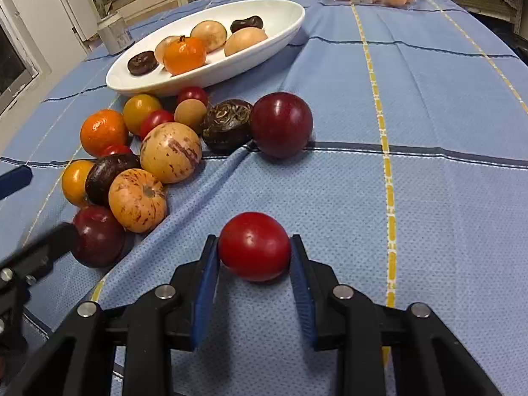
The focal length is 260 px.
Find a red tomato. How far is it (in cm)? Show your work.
Location: (255, 246)
Edge pixels: (218, 247), (290, 247)
Span in pixels = 290 − 218 = 72 px
Actual span ≈ 3.1 cm
Depth = focal length × actual span ÷ span in pixels = 260 × 3.1 ÷ 72 = 11.2 cm
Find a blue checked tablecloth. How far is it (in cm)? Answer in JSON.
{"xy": [448, 197], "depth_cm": 12.1}
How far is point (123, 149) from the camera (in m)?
0.188
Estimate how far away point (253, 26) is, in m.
0.281
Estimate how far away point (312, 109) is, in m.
0.194
